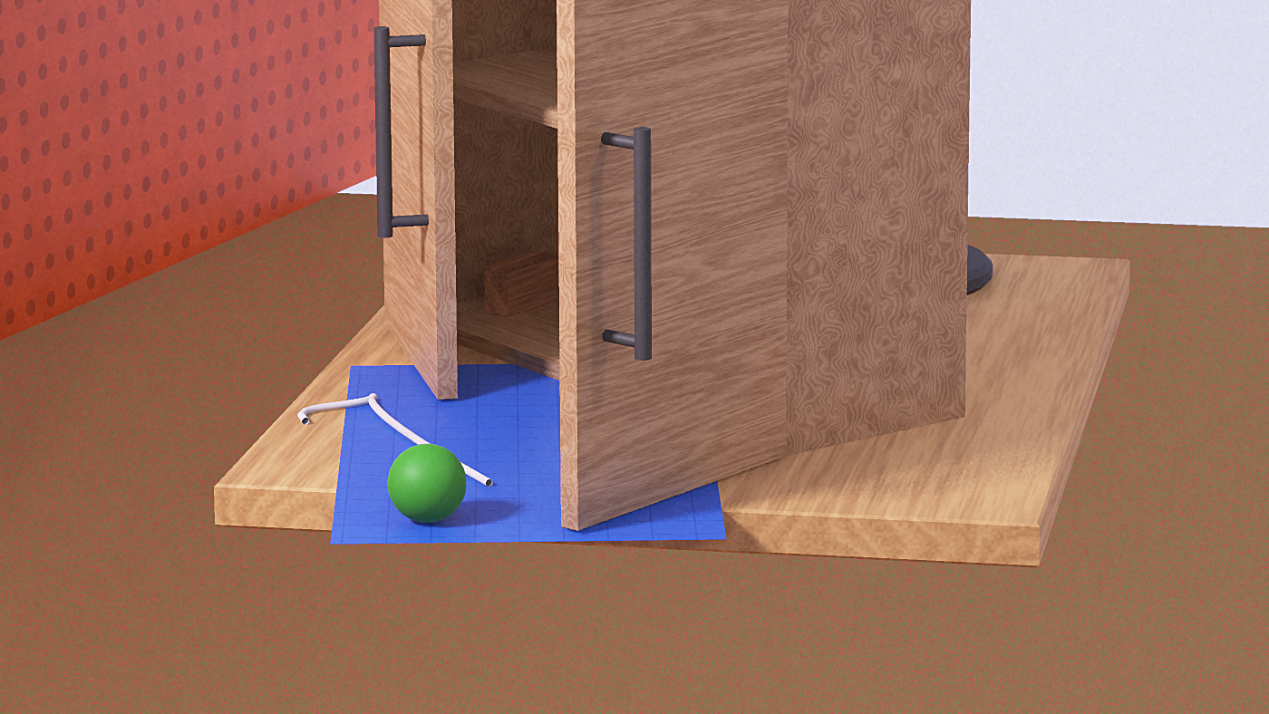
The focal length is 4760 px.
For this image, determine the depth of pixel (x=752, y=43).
307 centimeters

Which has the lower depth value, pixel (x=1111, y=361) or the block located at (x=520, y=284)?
the block located at (x=520, y=284)

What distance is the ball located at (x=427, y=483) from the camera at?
301 centimeters

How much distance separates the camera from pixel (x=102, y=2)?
722 centimeters

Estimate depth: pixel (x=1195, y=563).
597 centimeters

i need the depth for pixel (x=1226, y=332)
707 centimeters

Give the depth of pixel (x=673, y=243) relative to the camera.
304 centimeters

